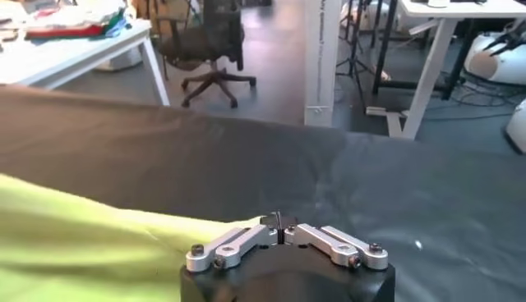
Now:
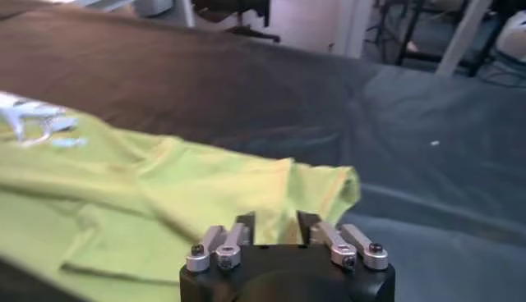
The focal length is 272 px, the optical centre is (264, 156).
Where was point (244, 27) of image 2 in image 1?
[219, 72]
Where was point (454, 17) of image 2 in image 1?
[420, 43]
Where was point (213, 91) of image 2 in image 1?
[159, 187]
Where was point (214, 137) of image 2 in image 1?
hidden
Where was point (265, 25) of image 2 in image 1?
[240, 69]
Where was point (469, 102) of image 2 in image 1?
[452, 172]
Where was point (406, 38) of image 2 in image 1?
[378, 69]
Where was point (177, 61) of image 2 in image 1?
[122, 147]
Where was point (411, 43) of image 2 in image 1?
[384, 73]
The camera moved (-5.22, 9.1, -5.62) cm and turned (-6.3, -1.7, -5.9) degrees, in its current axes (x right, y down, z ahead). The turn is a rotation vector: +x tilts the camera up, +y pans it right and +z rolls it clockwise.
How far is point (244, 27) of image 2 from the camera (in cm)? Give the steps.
In image 1: (219, 72)
Lens distortion: small
Corrected for the turn = (219, 72) rotated by (6.3, 1.7, 5.9) degrees = (236, 34)
Disparity in x = 236 - 244 = -8 px, too small to triangulate
Estimated depth ~ 215.6 cm
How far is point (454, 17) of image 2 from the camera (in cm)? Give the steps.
In image 1: (420, 43)
Lens distortion: small
Corrected for the turn = (420, 43) rotated by (6.3, 1.7, 5.9) degrees = (453, 22)
Disparity in y = 22 - 17 = 5 px, too small to triangulate
Estimated depth ~ 270.8 cm
